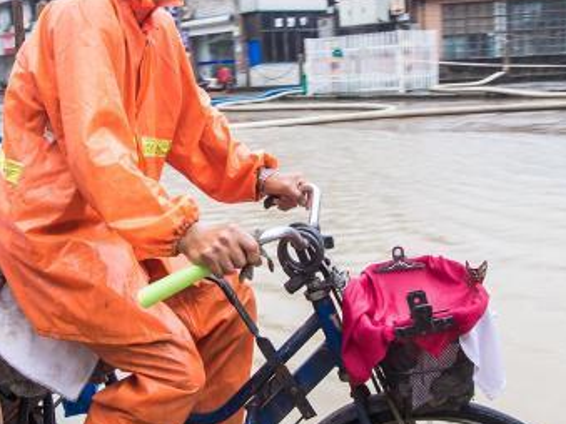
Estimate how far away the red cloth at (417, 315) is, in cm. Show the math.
Opposite edges: (342, 333), (484, 278)
True size ≈ 34.7 cm
Size in the image = sqrt((484 - 342)^2 + (333 - 278)^2) = 152 px
Focal length ≈ 840 px
Distance = focal length * true size / size in the image = 840 * 34.7 / 152 = 191.8 cm
